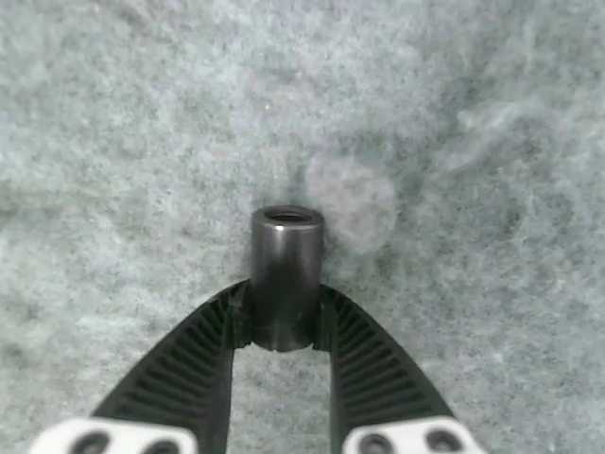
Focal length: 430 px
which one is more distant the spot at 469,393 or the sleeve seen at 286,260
The spot at 469,393 is farther.

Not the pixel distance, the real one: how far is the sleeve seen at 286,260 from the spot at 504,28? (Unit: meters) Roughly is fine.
About 0.09 m.

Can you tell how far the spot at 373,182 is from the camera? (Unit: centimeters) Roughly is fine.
The camera is 13 cm from the spot at 373,182.

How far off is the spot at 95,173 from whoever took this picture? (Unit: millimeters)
124 mm from the camera.

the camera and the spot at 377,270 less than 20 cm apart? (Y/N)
Y.

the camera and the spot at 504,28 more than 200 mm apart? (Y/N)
N.

